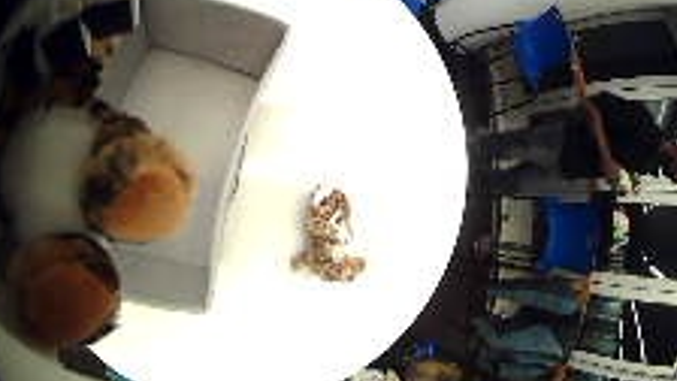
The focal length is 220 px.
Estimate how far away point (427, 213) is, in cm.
56.6
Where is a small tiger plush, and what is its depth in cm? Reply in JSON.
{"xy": [324, 258], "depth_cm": 33.1}
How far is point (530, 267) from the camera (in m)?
1.410
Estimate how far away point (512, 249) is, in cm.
208.4
